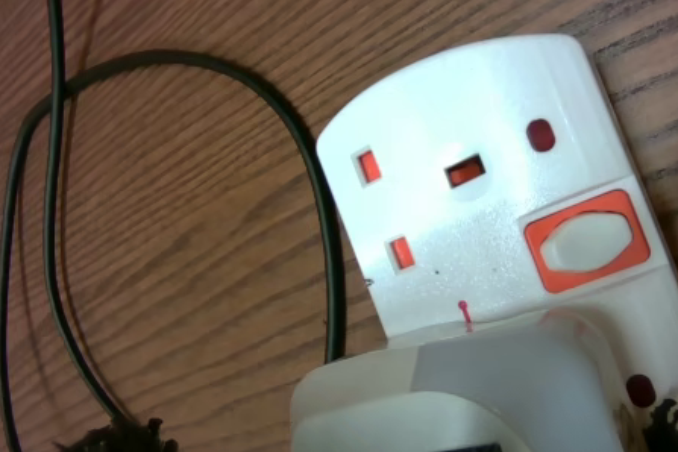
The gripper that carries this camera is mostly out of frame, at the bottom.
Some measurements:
Move the jaws to point at the charger located at (504, 389): how far each way?
17 mm right, 22 mm up.
How far are the tips of the gripper jaws from the wrong switch located at (583, 246)?
54 mm.
Determine how far the end effector tips are from the socket located at (495, 102).
72 mm.
